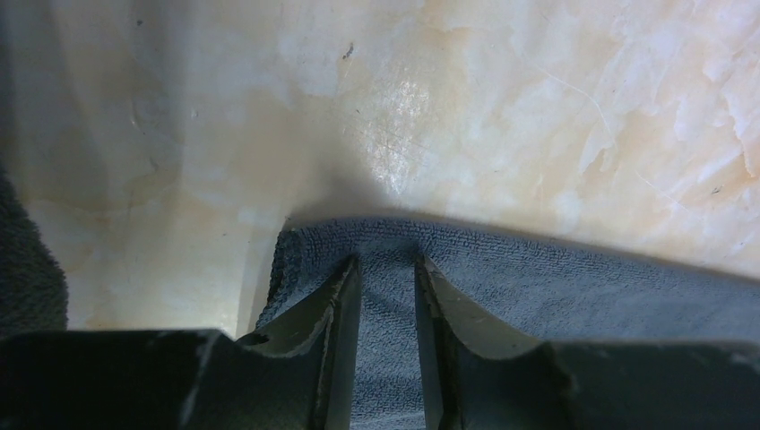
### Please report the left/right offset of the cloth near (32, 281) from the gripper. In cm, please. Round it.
left by 7 cm

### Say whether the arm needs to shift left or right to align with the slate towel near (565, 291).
right

